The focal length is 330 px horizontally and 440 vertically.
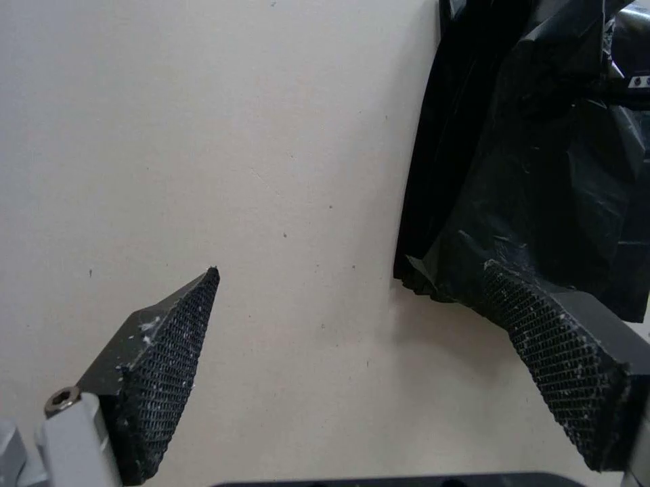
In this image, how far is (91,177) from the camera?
44.3cm

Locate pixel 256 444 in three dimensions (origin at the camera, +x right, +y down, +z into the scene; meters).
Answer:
(-0.104, 0.227, 0.511)

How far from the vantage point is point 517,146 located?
1.213ft

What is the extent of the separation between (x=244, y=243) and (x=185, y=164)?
11.4 centimetres

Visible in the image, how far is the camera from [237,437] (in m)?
0.507

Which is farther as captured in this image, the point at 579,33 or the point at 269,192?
the point at 269,192

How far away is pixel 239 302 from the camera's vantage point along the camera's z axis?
1.588 ft

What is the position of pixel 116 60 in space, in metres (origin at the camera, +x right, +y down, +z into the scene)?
(-0.273, -0.186, 0.430)

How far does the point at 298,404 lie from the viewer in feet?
1.679

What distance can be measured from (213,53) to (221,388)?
359 mm

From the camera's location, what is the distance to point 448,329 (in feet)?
1.720

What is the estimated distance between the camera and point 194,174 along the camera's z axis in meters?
0.457

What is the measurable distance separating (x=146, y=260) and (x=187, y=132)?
0.480ft

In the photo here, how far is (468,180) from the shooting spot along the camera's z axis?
389 mm

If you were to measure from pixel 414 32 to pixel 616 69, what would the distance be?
0.233 meters

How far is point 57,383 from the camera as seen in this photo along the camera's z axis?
467mm

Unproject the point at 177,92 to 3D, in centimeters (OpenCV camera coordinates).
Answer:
(-19.8, -15.8, 44.2)

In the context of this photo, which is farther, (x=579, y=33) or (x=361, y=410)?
(x=361, y=410)

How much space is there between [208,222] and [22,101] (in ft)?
0.845

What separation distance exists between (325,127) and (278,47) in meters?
0.102

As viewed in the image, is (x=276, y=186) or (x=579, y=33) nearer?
(x=579, y=33)
